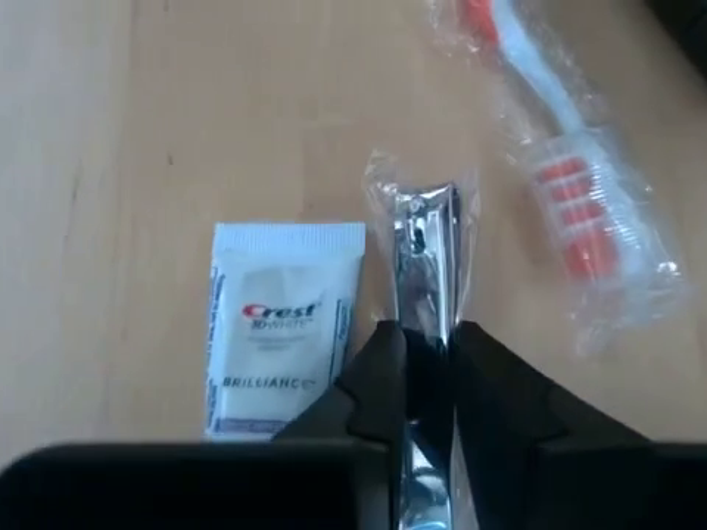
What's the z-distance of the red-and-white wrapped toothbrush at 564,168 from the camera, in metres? I'd say 0.111 m.
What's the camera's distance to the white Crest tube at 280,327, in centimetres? 10.3 cm or so.
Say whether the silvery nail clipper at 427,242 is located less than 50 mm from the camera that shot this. nope
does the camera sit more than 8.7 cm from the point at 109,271 yep
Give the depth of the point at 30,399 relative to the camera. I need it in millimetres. Its depth is about 110 mm.
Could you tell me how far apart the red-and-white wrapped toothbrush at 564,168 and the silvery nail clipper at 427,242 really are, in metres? Just about 0.038 m.
